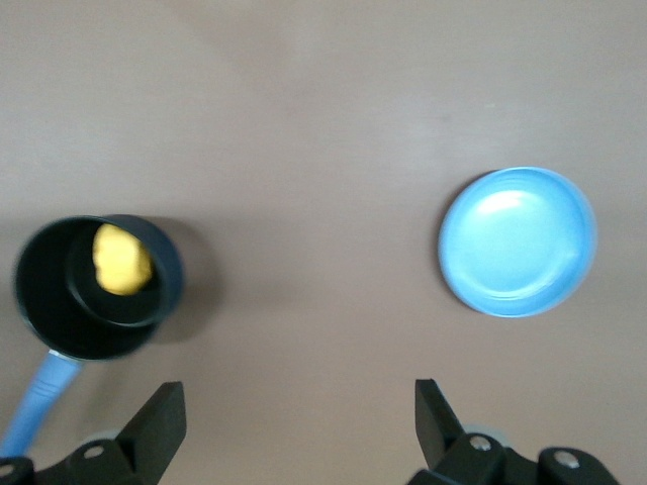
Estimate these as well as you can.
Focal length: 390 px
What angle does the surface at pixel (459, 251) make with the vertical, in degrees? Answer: 70 deg
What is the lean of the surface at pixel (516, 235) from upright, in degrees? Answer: 89 deg
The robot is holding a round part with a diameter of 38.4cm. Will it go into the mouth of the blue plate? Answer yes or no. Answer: no
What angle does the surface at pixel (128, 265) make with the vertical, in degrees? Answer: 76 deg
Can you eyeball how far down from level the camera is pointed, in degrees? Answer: 81 deg
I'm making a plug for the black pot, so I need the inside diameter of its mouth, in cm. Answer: 16.1cm
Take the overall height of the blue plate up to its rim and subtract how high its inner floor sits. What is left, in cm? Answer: 1.5cm
